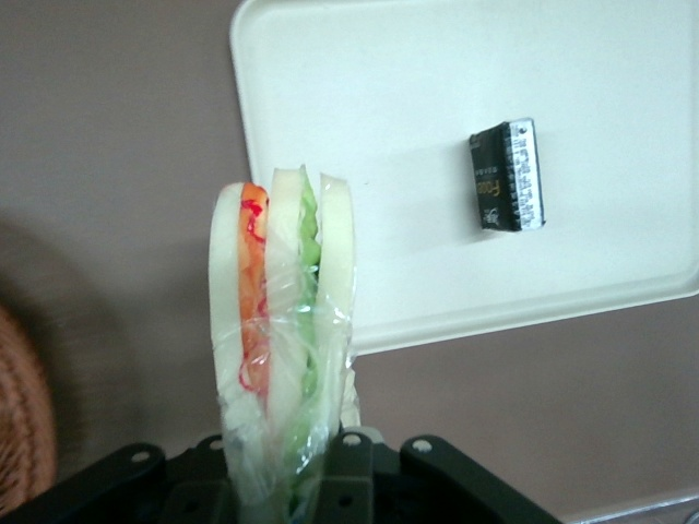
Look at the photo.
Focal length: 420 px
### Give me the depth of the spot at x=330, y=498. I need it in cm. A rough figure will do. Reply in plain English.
Seen from the camera, the spot at x=330, y=498 lies at a depth of 8 cm.

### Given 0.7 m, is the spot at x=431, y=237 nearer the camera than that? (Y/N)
Y

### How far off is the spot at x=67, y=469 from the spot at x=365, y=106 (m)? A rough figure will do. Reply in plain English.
The segment joining the spot at x=365, y=106 and the spot at x=67, y=469 has a length of 0.35 m.

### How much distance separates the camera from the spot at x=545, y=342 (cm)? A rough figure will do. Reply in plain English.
Measured from the camera, the spot at x=545, y=342 is 36 cm away.

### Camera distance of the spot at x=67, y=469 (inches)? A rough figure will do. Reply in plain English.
The spot at x=67, y=469 sits 13 in from the camera.

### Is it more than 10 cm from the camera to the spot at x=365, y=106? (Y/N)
Y

